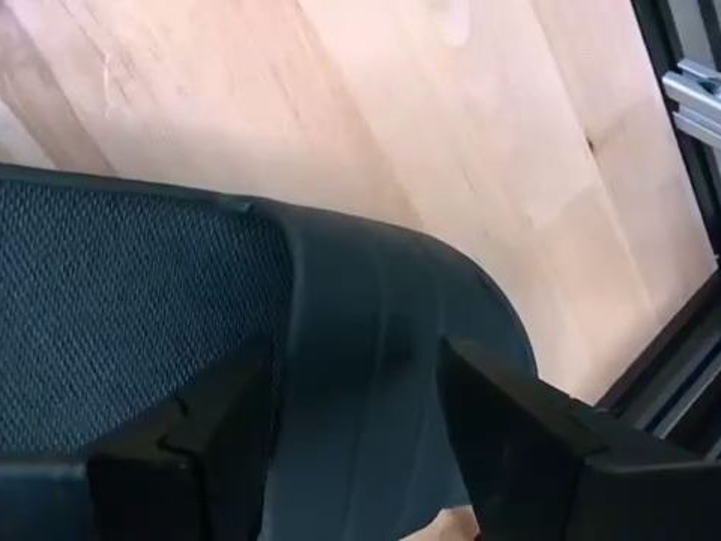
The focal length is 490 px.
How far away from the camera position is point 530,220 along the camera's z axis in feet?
0.726

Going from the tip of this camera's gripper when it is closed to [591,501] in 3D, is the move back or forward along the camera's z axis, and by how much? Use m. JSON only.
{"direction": "back", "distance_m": 0.050}

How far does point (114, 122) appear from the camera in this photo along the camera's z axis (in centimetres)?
13.6

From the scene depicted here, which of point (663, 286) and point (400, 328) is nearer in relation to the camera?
point (400, 328)

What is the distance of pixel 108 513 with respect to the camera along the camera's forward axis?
3.5 centimetres

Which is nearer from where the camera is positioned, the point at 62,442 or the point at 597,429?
the point at 597,429

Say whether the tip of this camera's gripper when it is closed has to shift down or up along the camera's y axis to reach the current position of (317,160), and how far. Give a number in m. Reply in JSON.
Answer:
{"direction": "up", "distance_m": 0.058}

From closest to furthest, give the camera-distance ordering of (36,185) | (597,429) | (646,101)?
(597,429)
(36,185)
(646,101)

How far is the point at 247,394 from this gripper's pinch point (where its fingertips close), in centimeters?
3.9

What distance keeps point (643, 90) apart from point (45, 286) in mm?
269

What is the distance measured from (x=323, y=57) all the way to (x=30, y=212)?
0.344 feet

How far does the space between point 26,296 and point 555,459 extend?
0.116 m

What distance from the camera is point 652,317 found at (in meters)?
0.273

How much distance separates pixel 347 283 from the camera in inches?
4.69

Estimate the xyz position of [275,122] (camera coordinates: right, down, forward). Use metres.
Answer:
(-0.028, -0.049, 0.160)

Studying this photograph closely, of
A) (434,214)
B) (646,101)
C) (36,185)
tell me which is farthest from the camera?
(646,101)

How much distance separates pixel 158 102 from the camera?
141 millimetres

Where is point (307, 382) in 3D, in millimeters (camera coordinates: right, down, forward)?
(-13, 26, 113)

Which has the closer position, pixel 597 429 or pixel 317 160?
pixel 597 429

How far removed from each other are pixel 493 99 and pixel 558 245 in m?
0.074

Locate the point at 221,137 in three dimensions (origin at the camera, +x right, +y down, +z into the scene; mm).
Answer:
(-44, -42, 152)

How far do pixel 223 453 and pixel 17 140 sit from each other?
11.3 centimetres

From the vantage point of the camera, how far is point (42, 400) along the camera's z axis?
113mm

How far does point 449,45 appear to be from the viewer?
0.190 meters

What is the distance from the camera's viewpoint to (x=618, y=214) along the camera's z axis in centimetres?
25.0

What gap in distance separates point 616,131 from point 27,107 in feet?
0.801

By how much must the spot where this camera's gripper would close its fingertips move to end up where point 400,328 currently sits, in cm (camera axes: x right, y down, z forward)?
(0.9, -0.5, 2.0)
